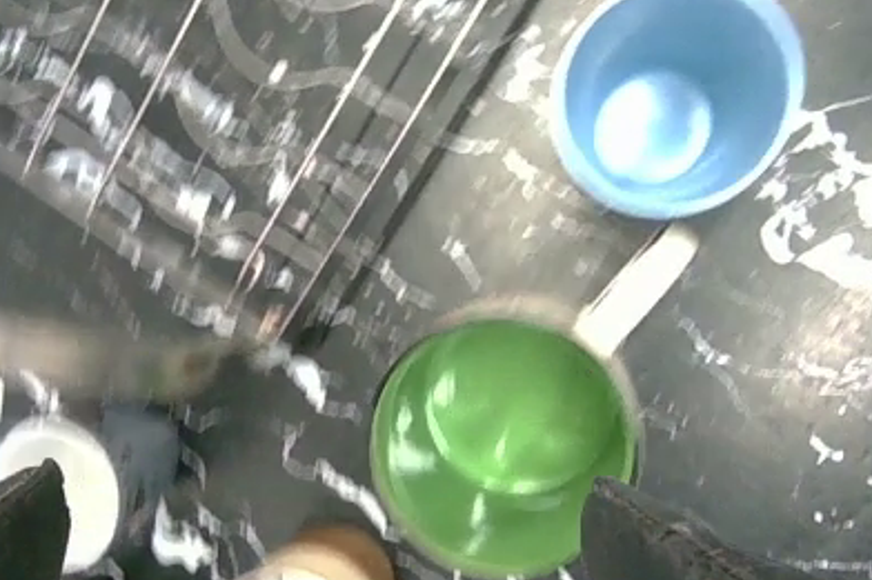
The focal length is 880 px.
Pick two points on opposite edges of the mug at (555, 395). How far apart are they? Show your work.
Real size ≈ 8.7 cm
Endpoints: (404, 356), (639, 417)
Apparent size = √((639 - 404)² + (417 - 356)²) = 243 px
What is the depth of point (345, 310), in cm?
44.3
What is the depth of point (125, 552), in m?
0.505
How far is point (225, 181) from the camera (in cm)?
44.9
